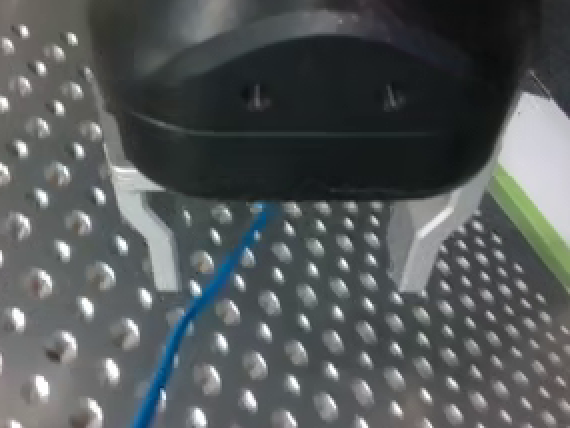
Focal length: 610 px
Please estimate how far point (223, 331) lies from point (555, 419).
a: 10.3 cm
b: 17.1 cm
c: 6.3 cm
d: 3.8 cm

b

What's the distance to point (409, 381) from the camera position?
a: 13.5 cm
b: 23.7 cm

b

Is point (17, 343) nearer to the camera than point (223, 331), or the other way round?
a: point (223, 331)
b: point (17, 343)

b

